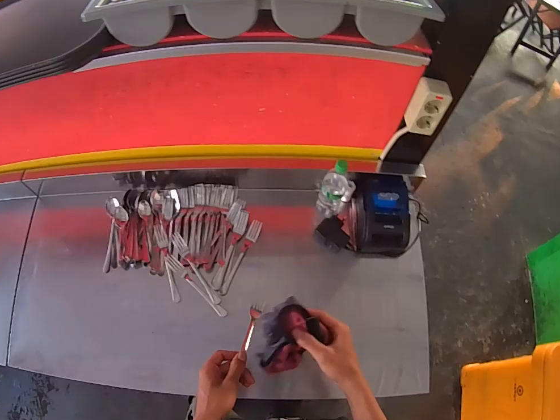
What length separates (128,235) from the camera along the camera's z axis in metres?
0.741

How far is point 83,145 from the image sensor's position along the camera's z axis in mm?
682

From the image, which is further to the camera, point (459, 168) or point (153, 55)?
point (459, 168)

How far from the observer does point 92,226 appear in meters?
0.755

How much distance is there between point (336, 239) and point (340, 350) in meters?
0.324

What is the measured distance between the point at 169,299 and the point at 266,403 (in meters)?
0.867

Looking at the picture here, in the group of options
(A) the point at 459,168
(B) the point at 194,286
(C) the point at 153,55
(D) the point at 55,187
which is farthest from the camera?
(A) the point at 459,168

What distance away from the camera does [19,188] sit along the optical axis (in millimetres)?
798

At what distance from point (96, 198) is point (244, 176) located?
0.390 metres

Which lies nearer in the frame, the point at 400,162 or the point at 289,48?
the point at 289,48

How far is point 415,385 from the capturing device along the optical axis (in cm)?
63.9

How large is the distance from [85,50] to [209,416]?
564mm

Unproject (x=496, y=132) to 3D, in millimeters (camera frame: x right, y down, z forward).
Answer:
(1570, -607, 2133)

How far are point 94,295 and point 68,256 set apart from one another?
128mm

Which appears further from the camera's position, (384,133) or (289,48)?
(384,133)

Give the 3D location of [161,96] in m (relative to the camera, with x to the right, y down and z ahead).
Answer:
(-0.213, -0.216, 0.598)

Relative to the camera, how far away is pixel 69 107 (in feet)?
1.893

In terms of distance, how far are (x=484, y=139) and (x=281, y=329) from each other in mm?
2226

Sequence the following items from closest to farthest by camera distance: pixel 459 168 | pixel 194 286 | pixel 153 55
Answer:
pixel 153 55 < pixel 194 286 < pixel 459 168

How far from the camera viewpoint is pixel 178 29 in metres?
0.444

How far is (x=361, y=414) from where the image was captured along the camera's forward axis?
430 millimetres

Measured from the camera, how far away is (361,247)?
0.752m

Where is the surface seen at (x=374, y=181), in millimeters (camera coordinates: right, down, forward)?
(210, -66, 758)
